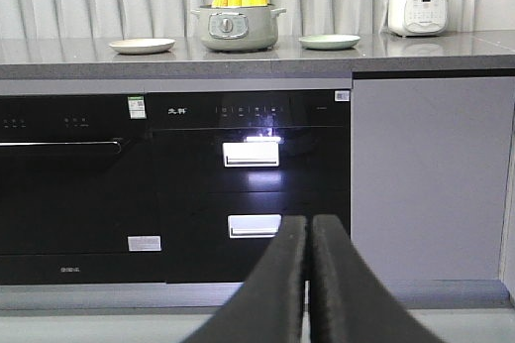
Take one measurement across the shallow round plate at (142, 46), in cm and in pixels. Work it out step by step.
True size ≈ 18.4 cm
Edges: (109, 46), (172, 46)
Apparent size = 172 − 109 = 63 px
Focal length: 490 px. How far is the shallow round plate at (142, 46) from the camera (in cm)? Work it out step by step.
Distance = focal length × true size ÷ apparent size = 490 × 18.4 ÷ 63 = 143.1 cm
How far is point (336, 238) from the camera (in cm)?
10.3
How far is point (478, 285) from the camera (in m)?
1.58
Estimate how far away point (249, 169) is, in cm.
146.1
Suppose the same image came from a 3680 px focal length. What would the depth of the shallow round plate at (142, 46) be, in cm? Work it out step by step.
Distance = focal length × true size ÷ apparent size = 3680 × 18.4 ÷ 63 = 1074.8 cm
